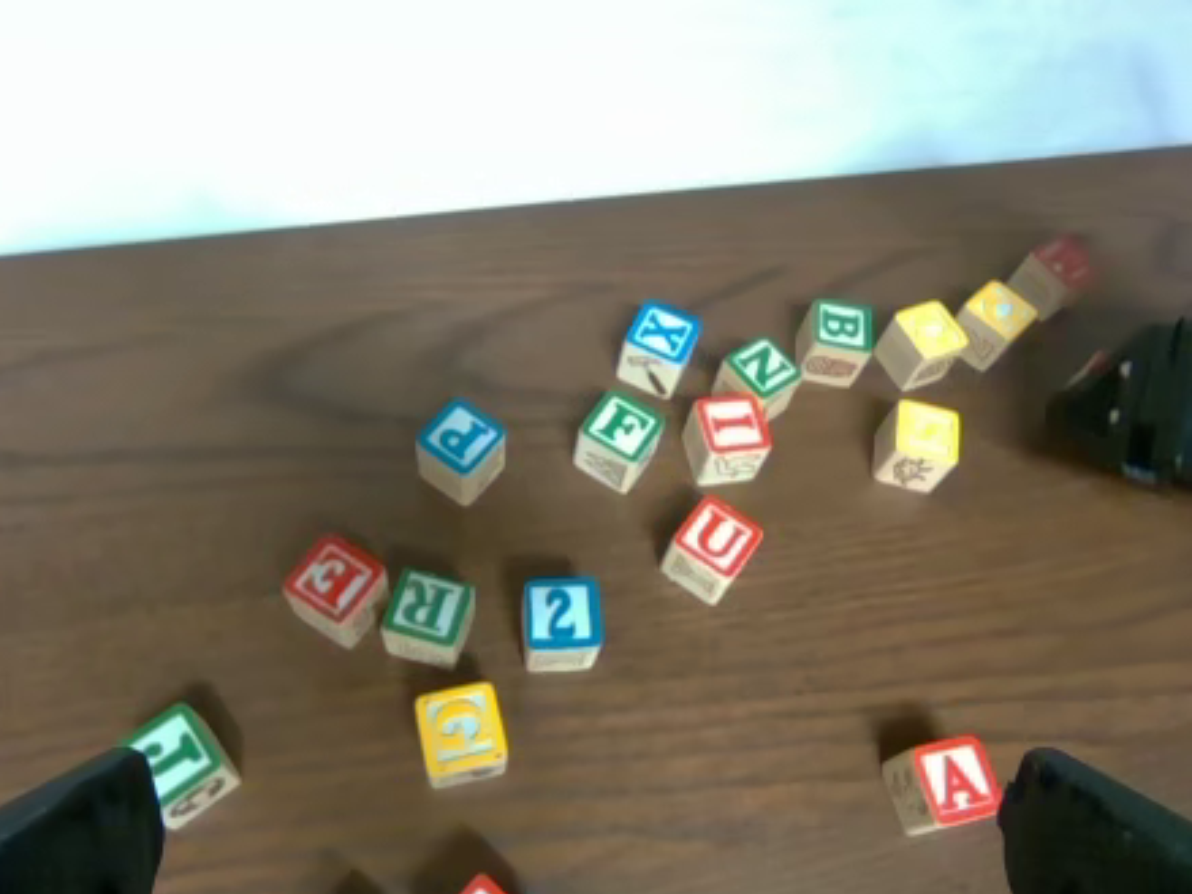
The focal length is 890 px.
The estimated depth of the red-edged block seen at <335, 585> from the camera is 35.1 centimetres.
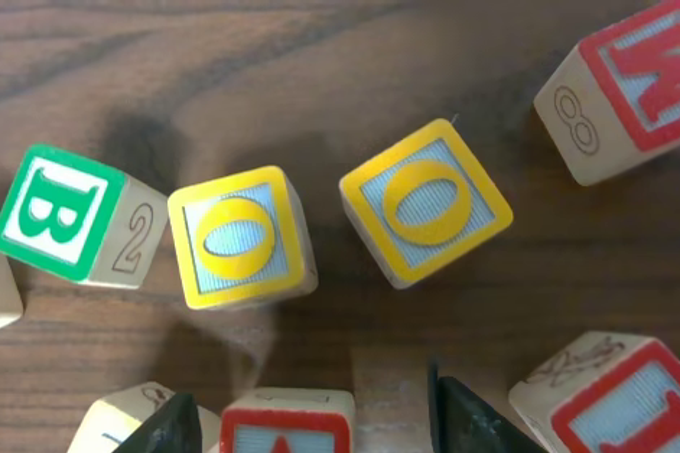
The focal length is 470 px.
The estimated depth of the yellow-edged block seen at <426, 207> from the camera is 10.7 centimetres.
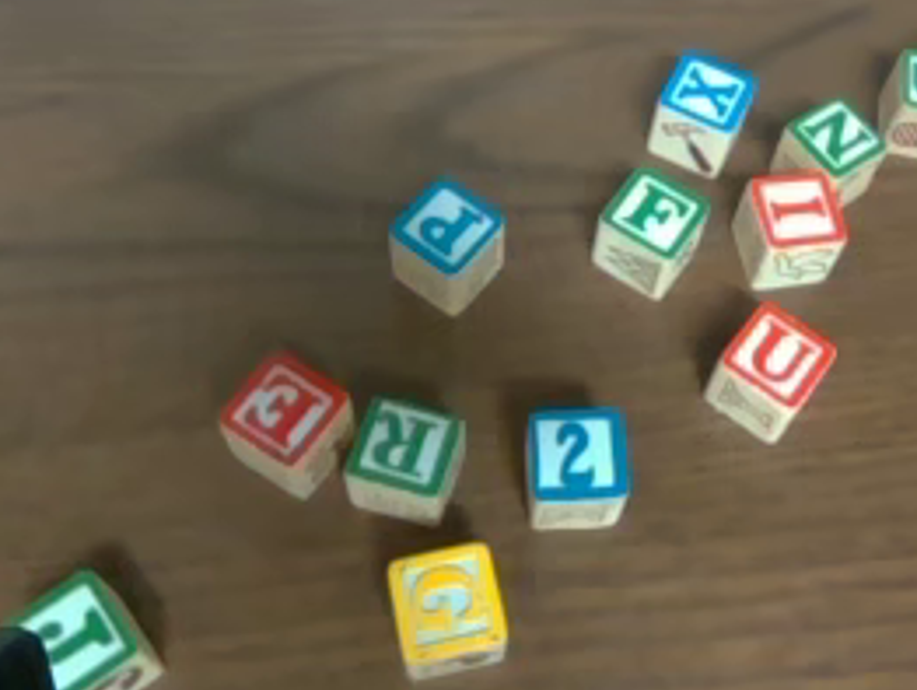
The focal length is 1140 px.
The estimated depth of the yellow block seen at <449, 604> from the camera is 32.9 centimetres.
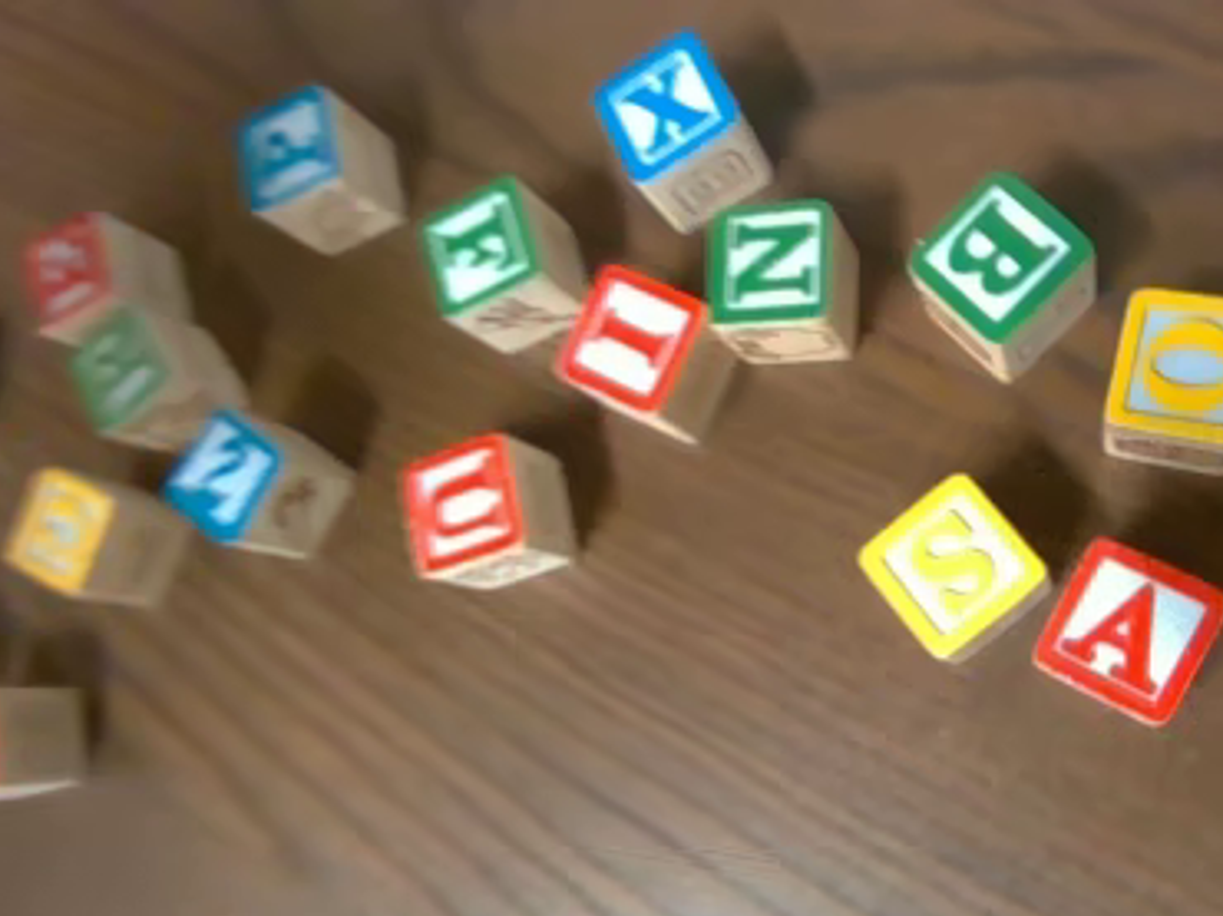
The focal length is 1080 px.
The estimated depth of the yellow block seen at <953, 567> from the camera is 22.8 centimetres.
